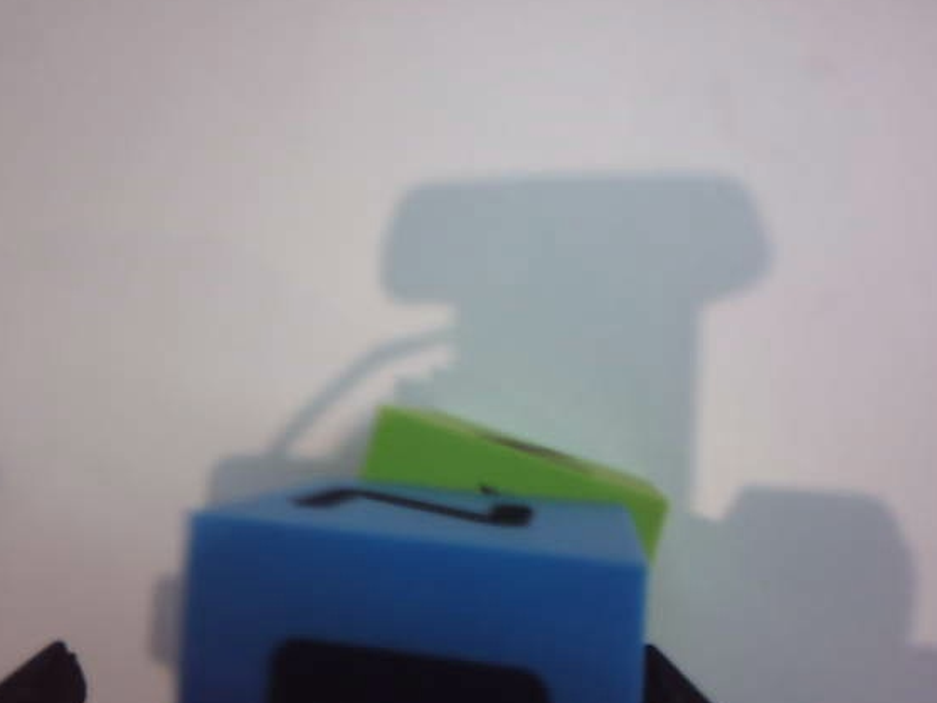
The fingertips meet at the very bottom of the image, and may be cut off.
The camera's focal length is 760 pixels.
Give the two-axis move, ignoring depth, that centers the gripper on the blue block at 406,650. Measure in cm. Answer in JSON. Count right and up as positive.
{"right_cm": 0.7, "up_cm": 1.4}

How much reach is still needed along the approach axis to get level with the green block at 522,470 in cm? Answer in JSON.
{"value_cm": 4.3}

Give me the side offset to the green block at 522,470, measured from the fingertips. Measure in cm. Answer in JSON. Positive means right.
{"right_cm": 2.4}

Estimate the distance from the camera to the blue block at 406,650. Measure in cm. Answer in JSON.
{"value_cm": 8.2}

